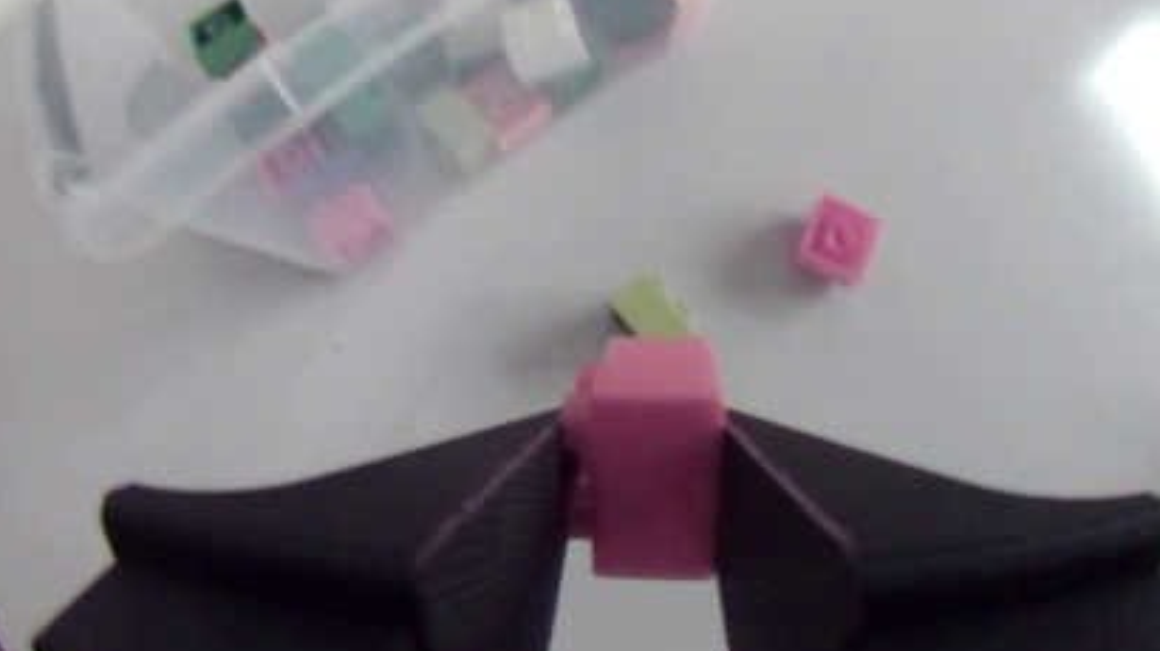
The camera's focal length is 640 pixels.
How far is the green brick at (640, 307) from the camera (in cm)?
26.1
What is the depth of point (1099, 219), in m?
0.323
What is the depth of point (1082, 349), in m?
0.299
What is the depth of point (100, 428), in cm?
25.1
